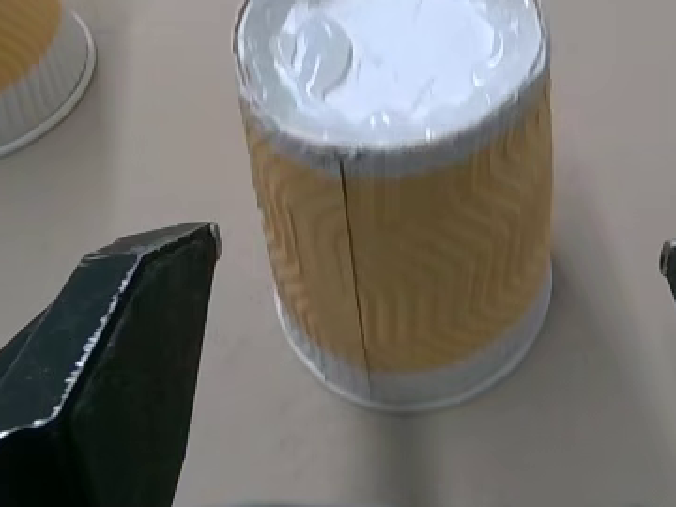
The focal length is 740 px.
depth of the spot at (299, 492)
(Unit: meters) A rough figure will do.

Around 0.16 m.

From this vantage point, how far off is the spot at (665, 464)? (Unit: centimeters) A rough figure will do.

Around 15 cm.

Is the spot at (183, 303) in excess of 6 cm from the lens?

Yes.

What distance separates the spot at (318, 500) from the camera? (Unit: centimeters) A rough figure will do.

Around 16 cm.

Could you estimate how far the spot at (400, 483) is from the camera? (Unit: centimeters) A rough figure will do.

Around 16 cm.

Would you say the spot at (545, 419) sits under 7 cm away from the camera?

No.

